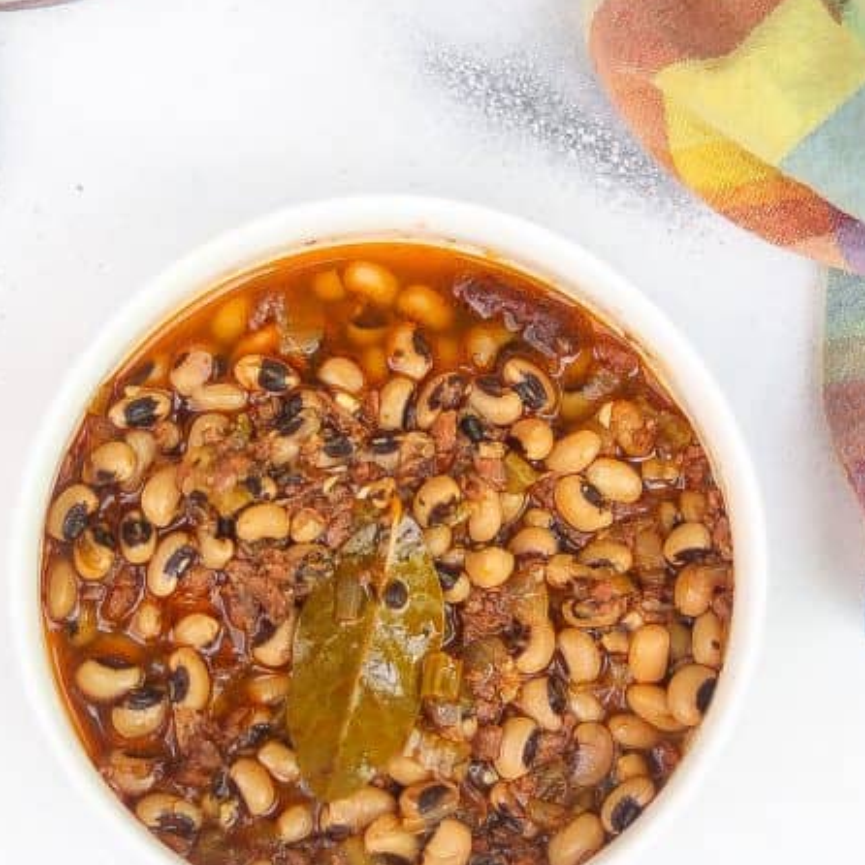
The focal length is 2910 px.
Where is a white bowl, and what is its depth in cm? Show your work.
Pixel: (472, 241)
Edges: (20, 505), (753, 485)
Apparent size = sqrt((753 - 20)^2 + (505 - 485)^2) = 733 px
Actual size: about 13.8 cm
Depth = focal length * actual size / apparent size = 2910 * 13.8 / 733 = 54.8 cm
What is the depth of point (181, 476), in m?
0.564
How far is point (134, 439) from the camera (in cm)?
56.4
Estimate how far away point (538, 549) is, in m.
0.563
